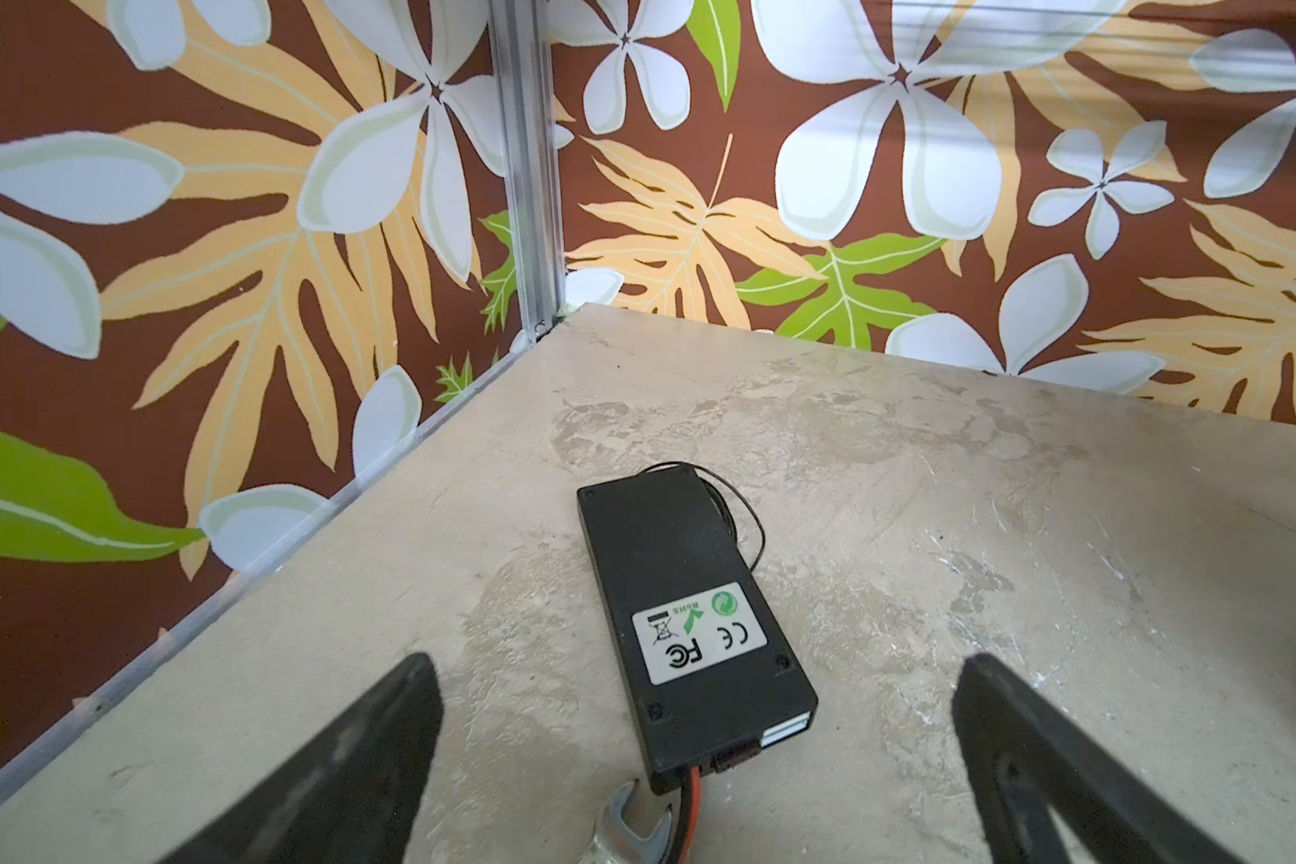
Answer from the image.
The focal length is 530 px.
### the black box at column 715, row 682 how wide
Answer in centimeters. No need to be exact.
Probably around 7 cm.

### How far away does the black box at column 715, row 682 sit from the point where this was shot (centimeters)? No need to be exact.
It's 20 cm away.

